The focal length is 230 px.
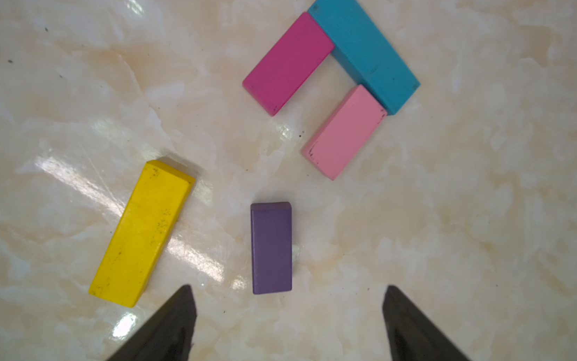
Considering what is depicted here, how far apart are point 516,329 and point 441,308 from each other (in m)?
0.10

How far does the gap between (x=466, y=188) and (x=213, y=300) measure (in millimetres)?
230

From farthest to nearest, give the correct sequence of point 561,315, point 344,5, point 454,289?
point 561,315
point 454,289
point 344,5

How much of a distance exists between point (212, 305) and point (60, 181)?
132mm

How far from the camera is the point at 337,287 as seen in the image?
0.658 ft

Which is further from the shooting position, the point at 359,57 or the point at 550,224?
the point at 550,224

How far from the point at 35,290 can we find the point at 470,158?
0.35 meters

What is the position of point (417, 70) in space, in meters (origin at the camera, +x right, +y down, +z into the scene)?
(0.103, -0.081, 0.181)

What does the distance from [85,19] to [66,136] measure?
0.230ft

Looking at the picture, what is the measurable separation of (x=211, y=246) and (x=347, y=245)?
0.352 feet

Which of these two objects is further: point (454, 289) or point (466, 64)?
point (454, 289)

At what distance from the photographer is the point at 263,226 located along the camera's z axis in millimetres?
167

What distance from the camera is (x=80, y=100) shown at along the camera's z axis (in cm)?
15.2

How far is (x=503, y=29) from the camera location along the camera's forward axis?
0.610 feet

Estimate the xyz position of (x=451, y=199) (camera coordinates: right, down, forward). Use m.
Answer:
(0.144, 0.015, 0.204)

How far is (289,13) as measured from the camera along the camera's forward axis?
161 mm

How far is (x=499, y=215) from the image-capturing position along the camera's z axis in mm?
214

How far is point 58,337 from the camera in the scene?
6.85 inches

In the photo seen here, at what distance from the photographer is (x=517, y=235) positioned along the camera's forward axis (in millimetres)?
221

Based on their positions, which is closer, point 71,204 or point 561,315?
point 71,204

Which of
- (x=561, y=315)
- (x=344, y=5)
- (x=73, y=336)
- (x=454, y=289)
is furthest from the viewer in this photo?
(x=561, y=315)

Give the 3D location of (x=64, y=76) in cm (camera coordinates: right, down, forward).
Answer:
(-14.1, -6.1, 14.9)

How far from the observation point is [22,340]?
17.1 centimetres
